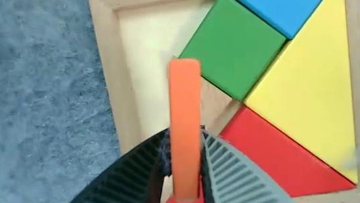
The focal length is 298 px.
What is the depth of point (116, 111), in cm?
14.4
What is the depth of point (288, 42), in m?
0.135
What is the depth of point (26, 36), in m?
0.146
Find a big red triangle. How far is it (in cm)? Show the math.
Location: (280, 152)
Endpoints: (229, 122), (326, 192)
Span in pixels = √((326 - 229)² + (192 - 122)²) = 120 px
True span ≈ 5.9 cm
Distance from the camera = focal length × true span / span in pixels = 298 × 5.9 / 120 = 14.7 cm
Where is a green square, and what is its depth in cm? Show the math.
Location: (233, 43)
Endpoints: (208, 80), (255, 15)
Span in pixels = √((255 - 208)² + (80 - 15)²) = 80 px
True span ≈ 3.5 cm
Distance from the camera = focal length × true span / span in pixels = 298 × 3.5 / 80 = 13.0 cm
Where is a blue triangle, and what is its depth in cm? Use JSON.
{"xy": [290, 0], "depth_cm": 13.0}
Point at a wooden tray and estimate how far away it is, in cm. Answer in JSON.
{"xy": [105, 63], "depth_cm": 14.0}
